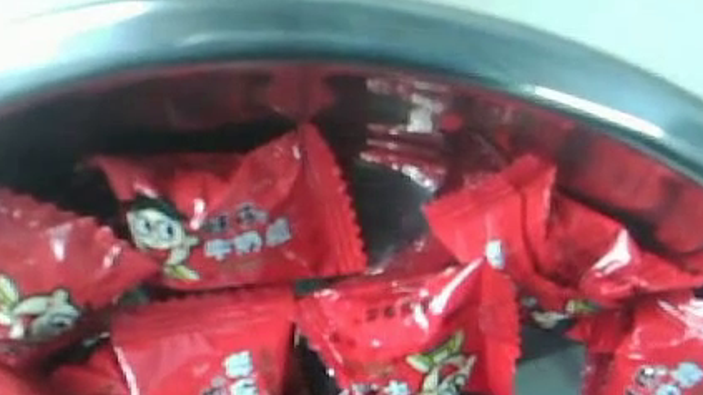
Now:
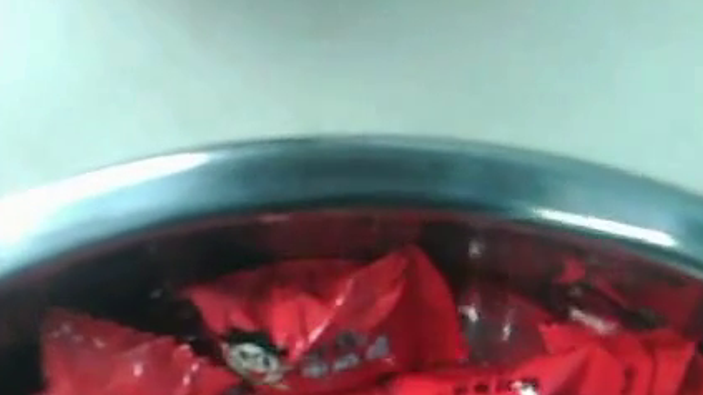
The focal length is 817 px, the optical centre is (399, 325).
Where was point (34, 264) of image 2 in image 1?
out of view
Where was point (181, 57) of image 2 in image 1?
out of view
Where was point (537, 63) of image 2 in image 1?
out of view
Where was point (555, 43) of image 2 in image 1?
out of view
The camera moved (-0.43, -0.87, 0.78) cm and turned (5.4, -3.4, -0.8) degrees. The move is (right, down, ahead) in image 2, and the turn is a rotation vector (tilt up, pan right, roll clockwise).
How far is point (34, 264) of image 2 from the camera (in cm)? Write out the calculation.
Match in image 1: out of view, so can't triangulate
Depth ≈ 9.8 cm
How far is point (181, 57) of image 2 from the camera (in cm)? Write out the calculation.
Match in image 1: out of view, so can't triangulate
Depth ≈ 12.7 cm
